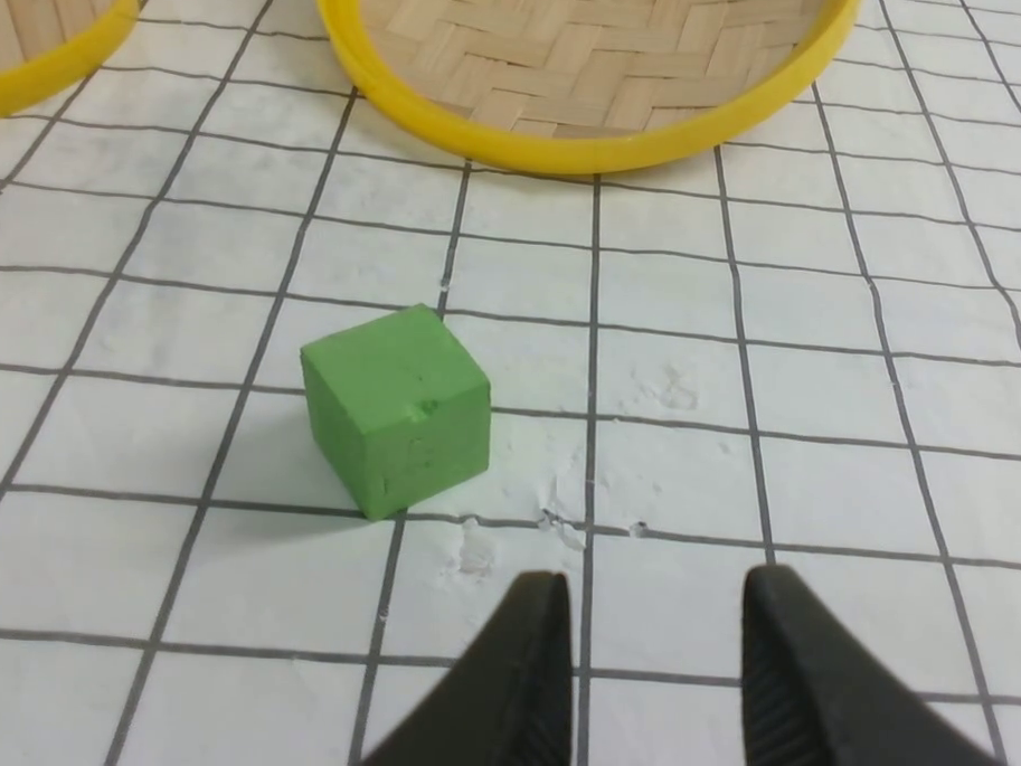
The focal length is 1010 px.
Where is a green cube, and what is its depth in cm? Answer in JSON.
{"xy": [396, 381], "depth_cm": 24.2}
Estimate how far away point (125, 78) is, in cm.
38.5
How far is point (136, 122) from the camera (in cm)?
36.5
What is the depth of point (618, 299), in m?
0.33
